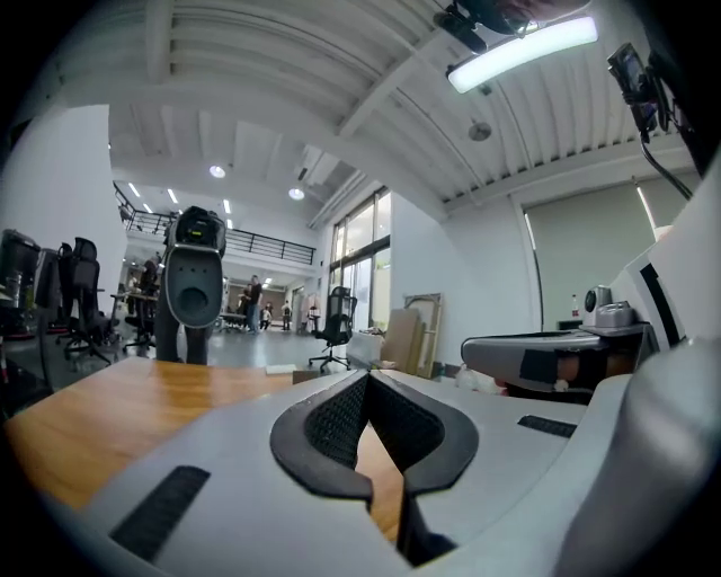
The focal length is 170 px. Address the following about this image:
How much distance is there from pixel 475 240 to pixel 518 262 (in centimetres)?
65.2

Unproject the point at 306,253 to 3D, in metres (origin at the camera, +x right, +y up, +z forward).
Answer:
(-2.254, 1.352, 6.520)

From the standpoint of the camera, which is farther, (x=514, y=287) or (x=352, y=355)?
(x=352, y=355)

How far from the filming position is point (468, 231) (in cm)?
217.9

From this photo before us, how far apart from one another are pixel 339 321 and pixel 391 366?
0.99m

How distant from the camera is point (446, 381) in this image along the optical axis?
2.01m

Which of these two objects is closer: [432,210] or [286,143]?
[432,210]

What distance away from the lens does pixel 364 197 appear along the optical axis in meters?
4.91

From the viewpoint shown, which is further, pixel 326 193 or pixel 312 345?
pixel 326 193

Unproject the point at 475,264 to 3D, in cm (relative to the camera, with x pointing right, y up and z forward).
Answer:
(152.3, 30.7, 205.7)

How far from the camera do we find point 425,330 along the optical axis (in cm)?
236.3

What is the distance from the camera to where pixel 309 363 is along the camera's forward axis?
2.39 meters

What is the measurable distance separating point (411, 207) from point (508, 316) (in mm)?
2514

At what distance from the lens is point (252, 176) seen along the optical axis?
15.296 feet

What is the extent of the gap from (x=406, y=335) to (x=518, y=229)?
214.1 centimetres

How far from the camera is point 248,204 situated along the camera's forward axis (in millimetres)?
5156

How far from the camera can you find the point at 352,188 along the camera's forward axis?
470.7 cm
